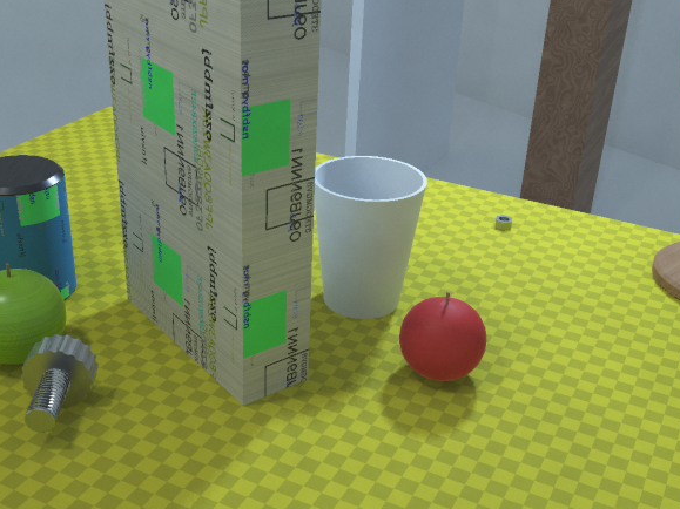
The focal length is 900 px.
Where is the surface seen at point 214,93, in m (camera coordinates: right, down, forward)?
(-0.077, -0.098, 0.551)

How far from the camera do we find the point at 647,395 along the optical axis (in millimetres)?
667

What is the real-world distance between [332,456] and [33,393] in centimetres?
21.0

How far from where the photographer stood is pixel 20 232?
0.692 meters

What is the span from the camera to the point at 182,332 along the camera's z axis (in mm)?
682

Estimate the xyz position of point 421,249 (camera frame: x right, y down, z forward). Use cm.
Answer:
(7.7, -0.5, 86.0)

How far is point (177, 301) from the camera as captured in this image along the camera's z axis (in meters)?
0.674

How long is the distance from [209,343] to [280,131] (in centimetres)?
17.7

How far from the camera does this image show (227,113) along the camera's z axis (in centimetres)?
54.5

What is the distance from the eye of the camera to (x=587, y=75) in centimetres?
243.0

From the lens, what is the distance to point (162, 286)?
689mm

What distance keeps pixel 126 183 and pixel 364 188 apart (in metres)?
0.199

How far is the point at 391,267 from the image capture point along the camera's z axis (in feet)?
2.368

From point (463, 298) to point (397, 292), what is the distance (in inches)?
2.70
